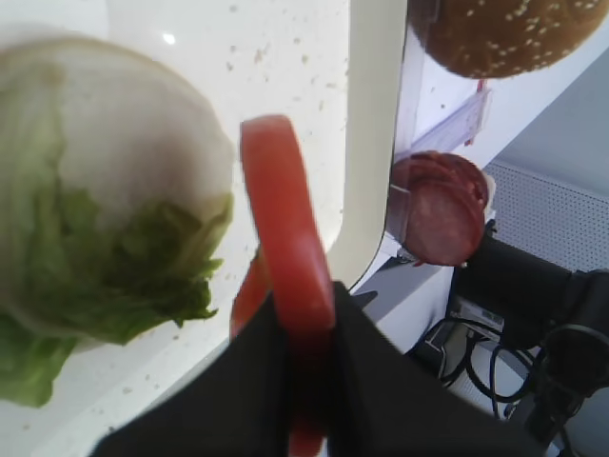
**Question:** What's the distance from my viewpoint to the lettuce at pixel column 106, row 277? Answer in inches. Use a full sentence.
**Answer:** The distance between the lens and the lettuce at pixel column 106, row 277 is 4.9 inches.

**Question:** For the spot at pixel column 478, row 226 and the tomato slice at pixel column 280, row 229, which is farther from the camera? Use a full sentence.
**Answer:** Comparing the tomato slice at pixel column 280, row 229 and the spot at pixel column 478, row 226, the more distant object is the spot at pixel column 478, row 226.

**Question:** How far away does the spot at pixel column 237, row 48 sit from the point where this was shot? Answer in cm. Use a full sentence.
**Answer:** The spot at pixel column 237, row 48 sits 16.7 centimetres from the camera.

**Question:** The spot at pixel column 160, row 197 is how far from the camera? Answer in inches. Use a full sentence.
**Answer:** The spot at pixel column 160, row 197 lies at roughly 5.6 inches from the camera.

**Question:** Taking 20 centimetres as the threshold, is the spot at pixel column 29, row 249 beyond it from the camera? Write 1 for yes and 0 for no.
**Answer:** 0

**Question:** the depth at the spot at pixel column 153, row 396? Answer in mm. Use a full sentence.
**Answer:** The depth of the spot at pixel column 153, row 396 is 207 millimetres.

